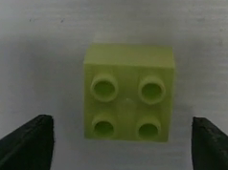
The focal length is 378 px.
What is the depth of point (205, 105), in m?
0.155
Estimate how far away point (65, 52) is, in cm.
14.6
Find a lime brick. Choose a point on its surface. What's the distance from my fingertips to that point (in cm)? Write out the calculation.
Where the fingertips would meet: pixel (121, 125), depth ~ 14.9 cm
Lime brick: pixel (128, 92), depth ~ 13.0 cm
Ahead = object depth - fingertip depth = 13.0 - 14.9 = -1.9 cm
Right of the fingertips ~ 0.3 cm
Down from the fingertips ~ -1.3 cm
Distance = sqrt(ahead**2 + right**2 + down**2) = sqrt((-1.9)**2 + 0.3**2 + (-1.3)**2) = 2.3 cm
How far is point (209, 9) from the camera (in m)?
0.138
